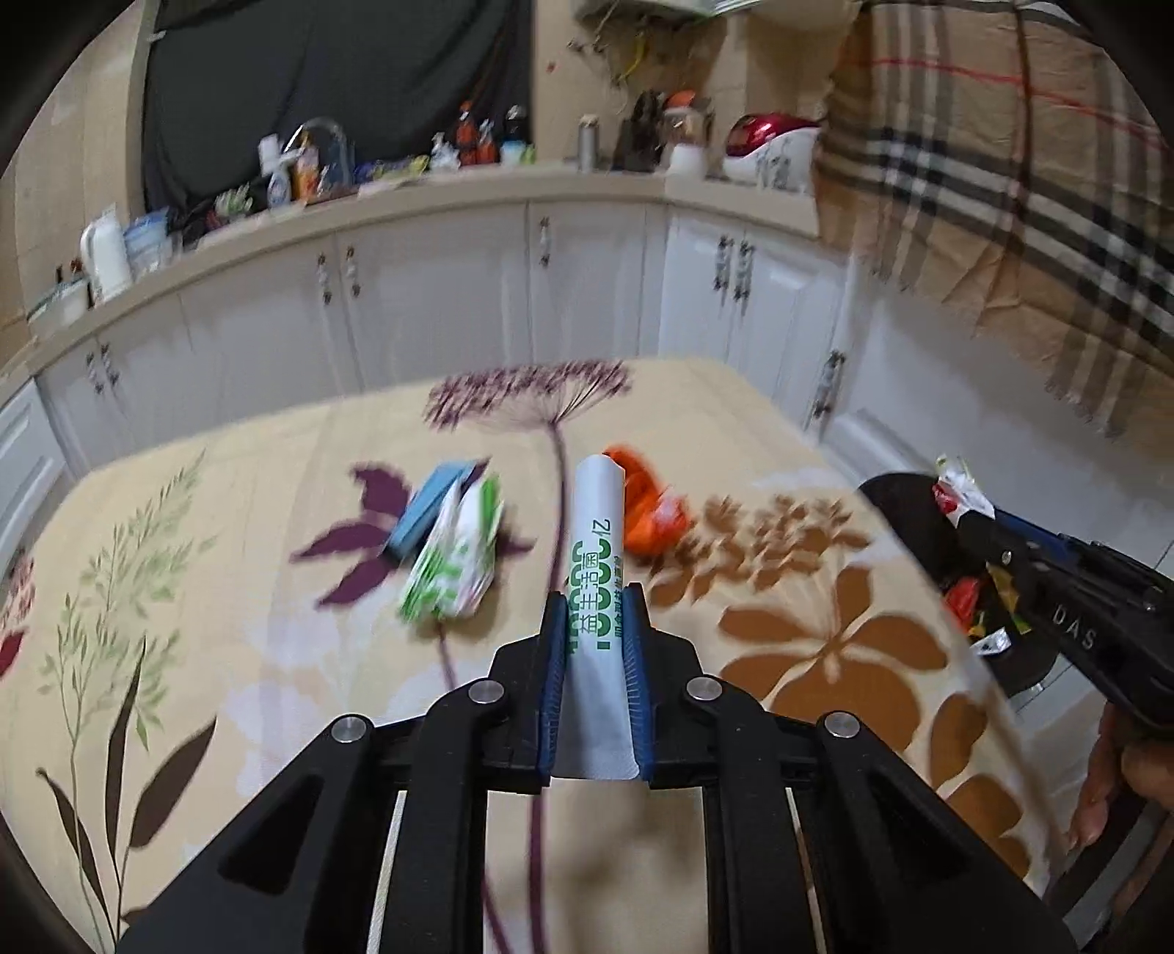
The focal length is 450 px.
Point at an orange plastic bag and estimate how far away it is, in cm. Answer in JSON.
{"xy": [648, 507], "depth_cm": 21.1}
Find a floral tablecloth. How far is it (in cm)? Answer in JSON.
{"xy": [219, 585], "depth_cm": 19.0}
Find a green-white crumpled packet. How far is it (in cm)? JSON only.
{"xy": [456, 561], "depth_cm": 18.6}
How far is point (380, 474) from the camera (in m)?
0.270
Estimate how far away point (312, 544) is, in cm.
22.1
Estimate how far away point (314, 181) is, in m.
1.003
